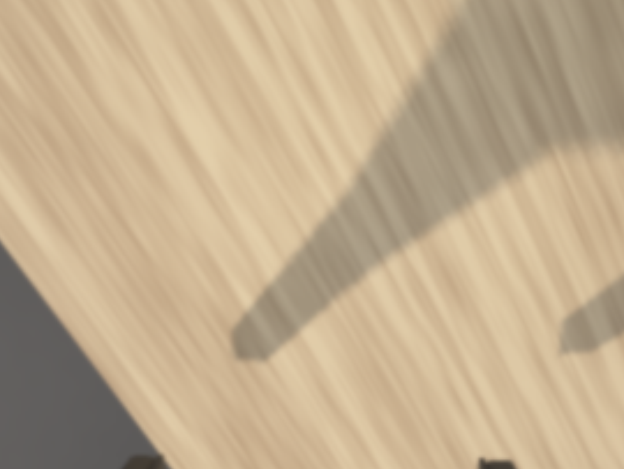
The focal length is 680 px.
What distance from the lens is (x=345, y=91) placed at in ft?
0.500

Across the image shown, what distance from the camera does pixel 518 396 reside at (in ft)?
0.602

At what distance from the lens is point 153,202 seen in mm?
166

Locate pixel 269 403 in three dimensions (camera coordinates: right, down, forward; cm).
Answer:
(-1.1, 4.5, 18.8)

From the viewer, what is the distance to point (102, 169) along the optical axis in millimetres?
163

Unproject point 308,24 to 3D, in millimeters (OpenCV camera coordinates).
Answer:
(-1, -47, 147)

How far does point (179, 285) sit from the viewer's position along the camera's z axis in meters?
0.175

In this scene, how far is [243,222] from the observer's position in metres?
0.167

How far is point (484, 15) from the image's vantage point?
0.472ft

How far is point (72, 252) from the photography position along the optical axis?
172mm

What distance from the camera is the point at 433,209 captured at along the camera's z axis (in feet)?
0.534

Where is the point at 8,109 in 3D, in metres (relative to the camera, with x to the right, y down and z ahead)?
(-0.070, -0.029, 0.158)
